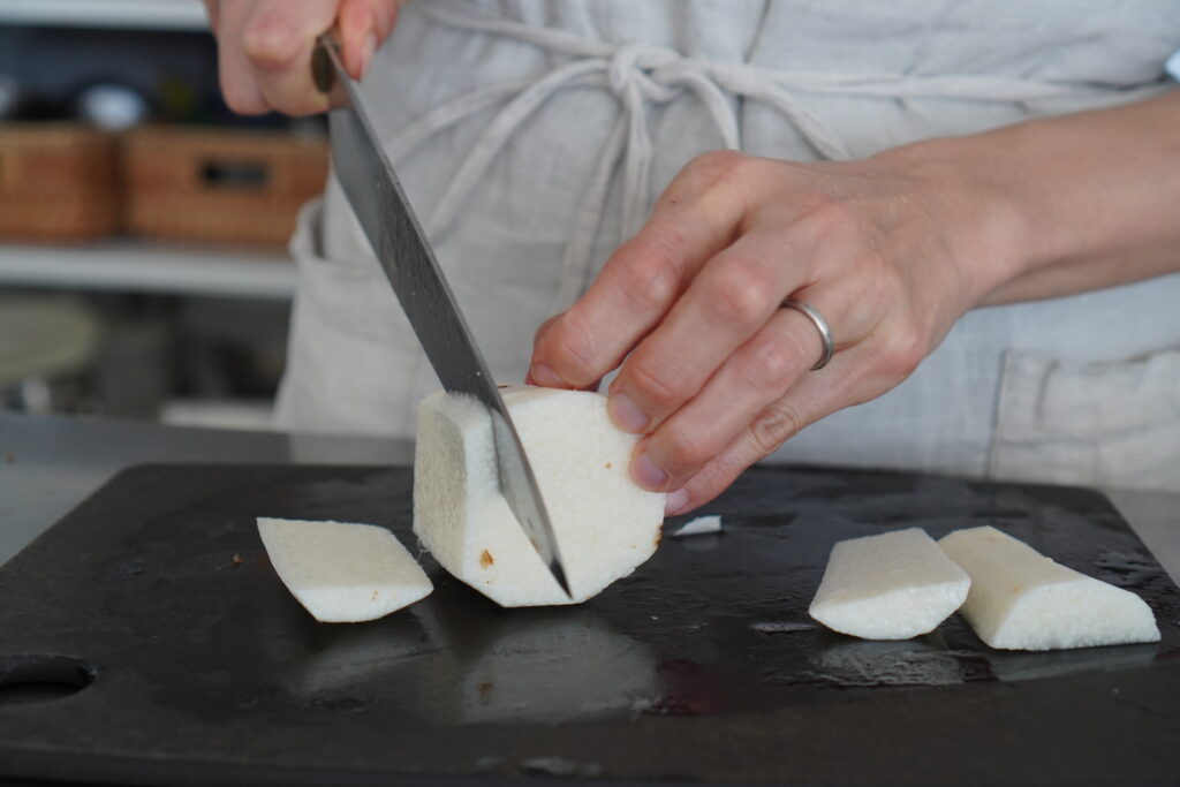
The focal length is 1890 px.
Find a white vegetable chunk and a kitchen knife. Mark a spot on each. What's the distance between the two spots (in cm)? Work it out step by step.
White vegetable chunk: at (562, 481), depth: about 62.0 cm
Kitchen knife: at (425, 289), depth: about 63.4 cm
Gap across the image: about 7.9 cm
Depth gap = 63.4 - 62.0 = 1.4 cm
Distance = sqrt(gap across the image^2 + depth gap^2) = sqrt(7.9^2 + 1.4^2) = 8.0 cm
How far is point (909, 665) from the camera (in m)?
0.585
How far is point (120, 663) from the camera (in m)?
0.574
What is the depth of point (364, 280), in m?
0.808
